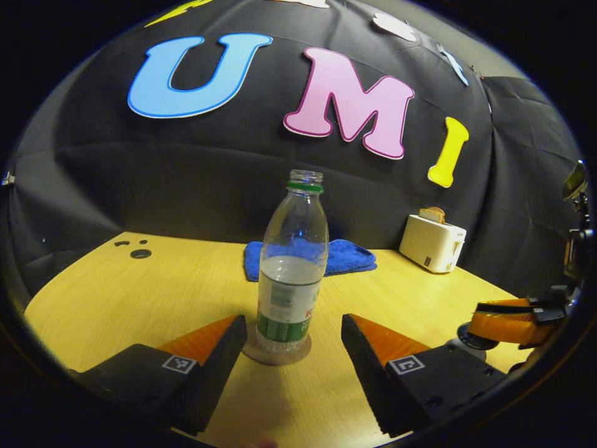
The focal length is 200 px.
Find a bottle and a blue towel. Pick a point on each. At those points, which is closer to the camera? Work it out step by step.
Bottle: pixel (293, 256), depth ~ 16.6 cm
Blue towel: pixel (352, 259), depth ~ 49.7 cm
Comparison: 16.6 < 49.7
Closer to the camera: bottle
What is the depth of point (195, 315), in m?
0.268
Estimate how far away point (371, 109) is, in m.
0.404
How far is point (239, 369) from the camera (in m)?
0.182
